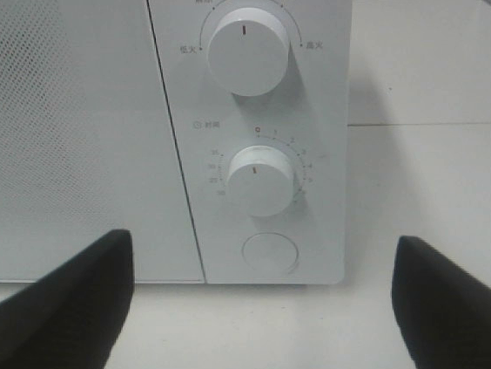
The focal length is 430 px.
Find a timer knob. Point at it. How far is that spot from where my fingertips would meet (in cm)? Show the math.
Where the fingertips would meet: at (268, 263), depth ~ 12.0 cm
Timer knob: at (260, 177), depth ~ 22.6 cm
Ahead = object depth - fingertip depth = 22.6 - 12.0 = 10.6 cm
Right of the fingertips ~ -0.4 cm
Down from the fingertips ~ -1.7 cm
Straight-line distance = sqrt(ahead**2 + right**2 + down**2) = sqrt(10.6**2 + (-0.4)**2 + (-1.7)**2) = 10.7 cm
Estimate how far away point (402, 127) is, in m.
0.48
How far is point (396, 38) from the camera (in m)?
0.74
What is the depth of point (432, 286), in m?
0.10
